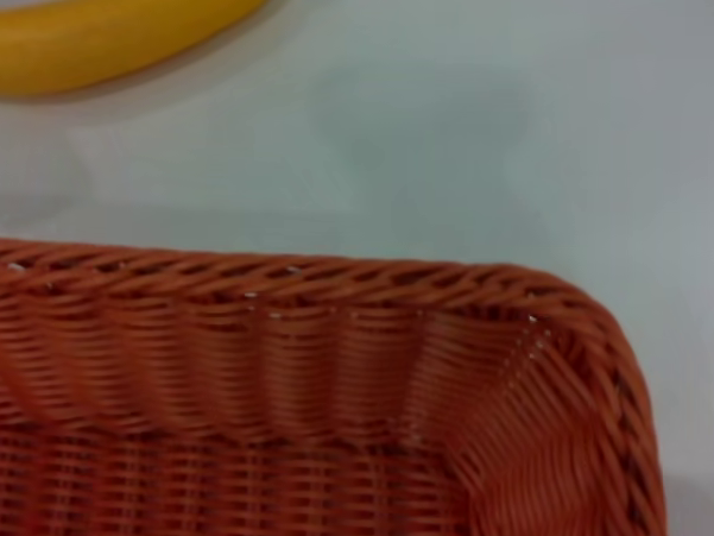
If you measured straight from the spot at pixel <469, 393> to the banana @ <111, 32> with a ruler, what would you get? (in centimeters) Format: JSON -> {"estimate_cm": 20.0}
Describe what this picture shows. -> A reddish woven basket sits on a pale surface, with part of a curved yellow object that looks like a banana lying behind it.
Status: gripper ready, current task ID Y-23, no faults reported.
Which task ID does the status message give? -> Y-23
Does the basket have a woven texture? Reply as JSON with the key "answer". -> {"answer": "yes"}
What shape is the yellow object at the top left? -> Long and gently curved
